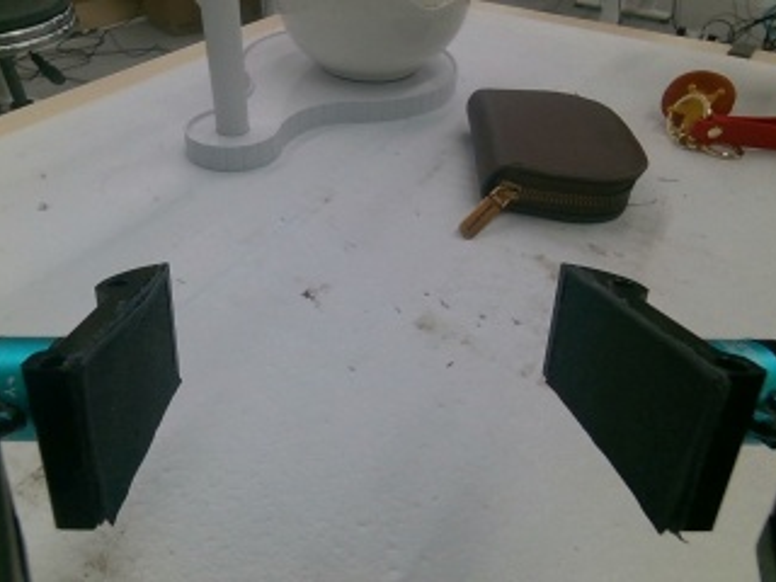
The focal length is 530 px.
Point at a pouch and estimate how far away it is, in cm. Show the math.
Position in the image: (556, 149)
Opposite edges: (476, 163), (646, 163)
Size in pixels = 646 - 476 = 170 px
True size ≈ 8.5 cm
Distance from the camera = focal length · true size / size in pixels = 530 · 8.5 / 170 = 26.5 cm
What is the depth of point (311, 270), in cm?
24.4
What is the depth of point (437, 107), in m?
0.383
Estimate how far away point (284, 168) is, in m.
0.314
